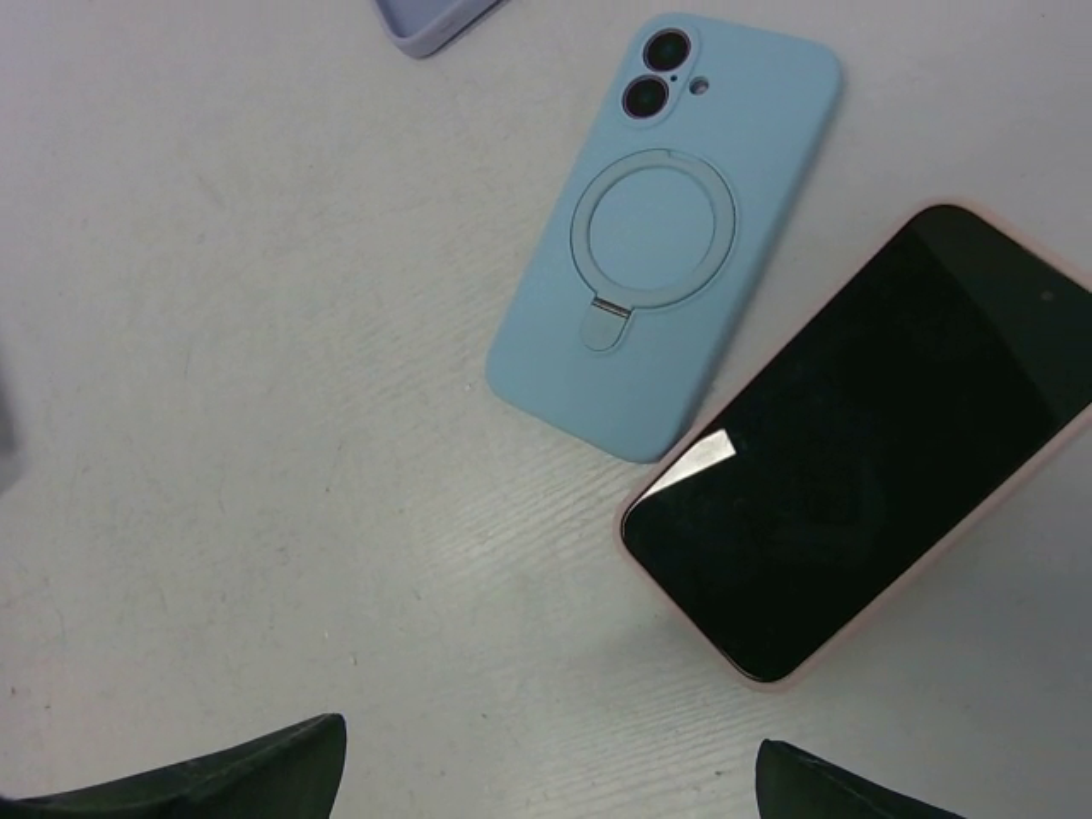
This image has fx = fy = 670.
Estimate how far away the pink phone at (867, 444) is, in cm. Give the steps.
Physical size ~ 13.6 cm
Edge pixels: (693, 619), (1048, 264)
Apparent size = sqrt((1048 - 693)**2 + (619 - 264)**2) = 502 px
Depth = focal length * physical size / apparent size = 670 * 13.6 / 502 = 18.2 cm
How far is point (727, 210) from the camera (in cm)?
19.8
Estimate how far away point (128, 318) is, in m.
0.304
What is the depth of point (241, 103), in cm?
27.4
